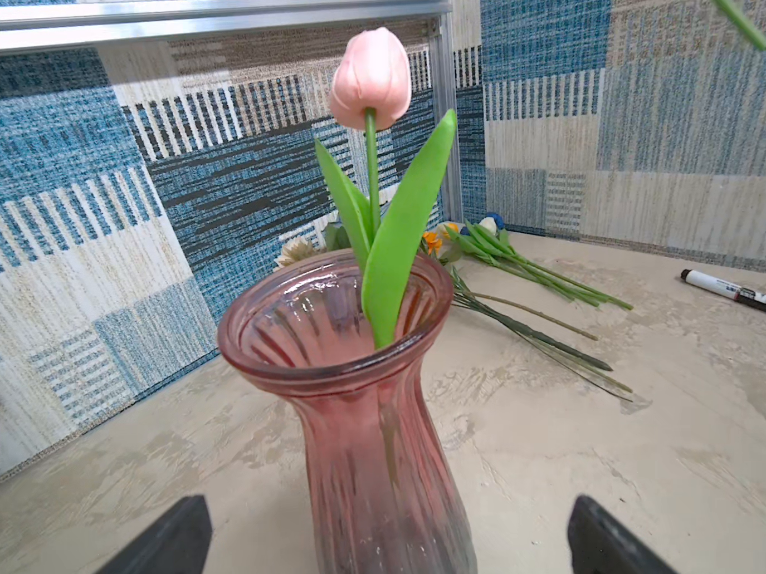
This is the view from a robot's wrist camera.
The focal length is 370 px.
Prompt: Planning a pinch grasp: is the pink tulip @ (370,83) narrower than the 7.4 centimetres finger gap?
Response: yes

